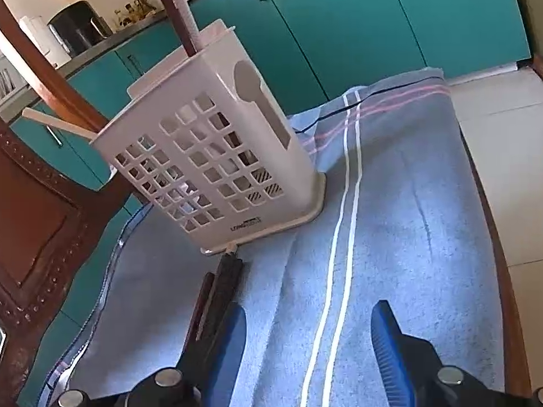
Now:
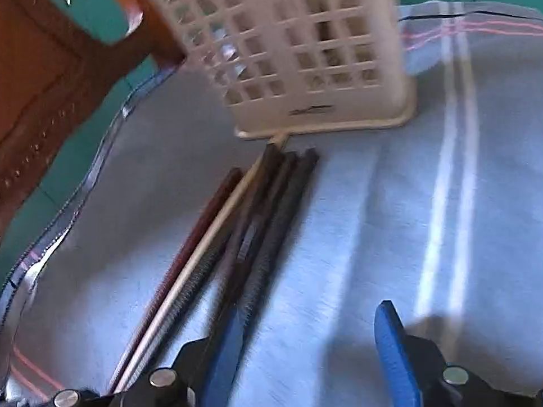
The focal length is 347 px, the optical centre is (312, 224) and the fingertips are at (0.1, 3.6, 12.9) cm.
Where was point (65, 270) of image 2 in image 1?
[89, 371]
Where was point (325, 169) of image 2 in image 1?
[259, 267]
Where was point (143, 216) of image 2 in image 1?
[143, 323]
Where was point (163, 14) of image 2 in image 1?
[123, 173]
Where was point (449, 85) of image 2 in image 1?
[347, 173]
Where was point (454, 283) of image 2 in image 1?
[335, 334]
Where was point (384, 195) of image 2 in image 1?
[294, 278]
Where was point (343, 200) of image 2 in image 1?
[269, 289]
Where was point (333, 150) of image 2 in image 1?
[266, 251]
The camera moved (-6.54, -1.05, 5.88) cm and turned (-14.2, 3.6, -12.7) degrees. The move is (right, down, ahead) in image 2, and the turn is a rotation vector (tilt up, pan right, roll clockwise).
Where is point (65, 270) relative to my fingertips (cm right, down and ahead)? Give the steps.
In image 1: (89, 371)
Lens distortion: too large to triangulate
Estimated depth ≈ 21.4 cm
Right of the camera ≈ -18.9 cm
Down from the camera ≈ 3.5 cm
Offset = (right, down, depth) - fingertips = (-18.9, 3.5, 21.4) - (0.1, 3.6, 12.9) = (-19.0, -0.1, 8.5) cm
Between the fingers? no
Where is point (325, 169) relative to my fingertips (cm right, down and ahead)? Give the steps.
In image 1: (259, 267)
Lens distortion: small
Corrected for the turn = (259, 267) rotated by (14.2, -3.6, 12.7) degrees = (238, 166)
Parallax in x = 238 - 325 = -87 px
Pixels from centre = 238 - 312 = -74 px
Depth = (focal length · move right - pixels from centre · move ahead) / parallax = (347 · (-6.54) - (-74) · 5.88) / (-87) = (-2269.38 - (-435.12)) / (-87) = -1834.26 / (-87) = 21.1 cm
Right of the camera = (x - centre x) · depth / focal length = (325 - 312) · 21.1 / 347 = 0.8 cm
Down from the camera = (y - centre y) · depth / focal length = (169 - 224) · 21.1 / 347 = -3.3 cm
Offset = (right, down, depth) - fingertips = (0.8, -3.3, 21.1) - (0.1, 3.6, 12.9) = (0.7, -6.9, 8.2) cm
Between the fingers? no
